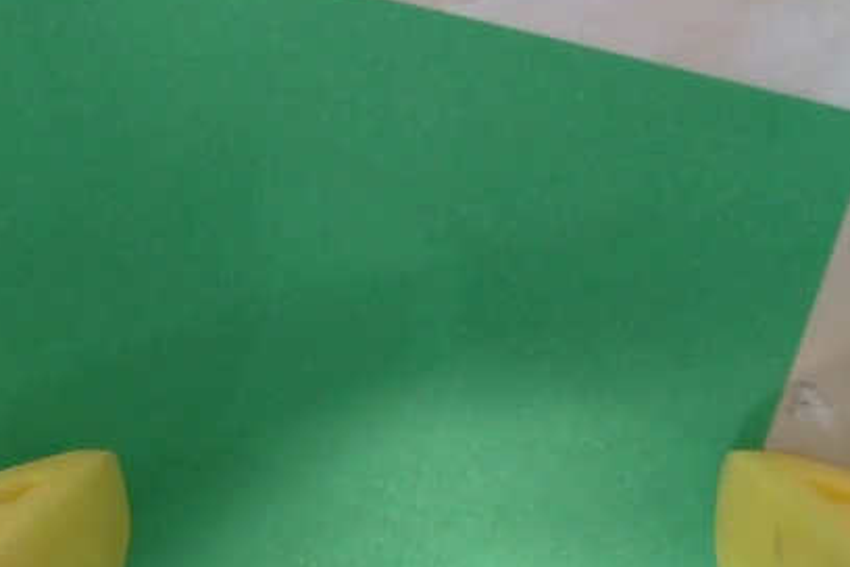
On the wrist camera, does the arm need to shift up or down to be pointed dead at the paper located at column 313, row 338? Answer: up
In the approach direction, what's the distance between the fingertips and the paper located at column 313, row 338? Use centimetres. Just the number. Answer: 1.1
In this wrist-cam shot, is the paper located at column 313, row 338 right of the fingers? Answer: no
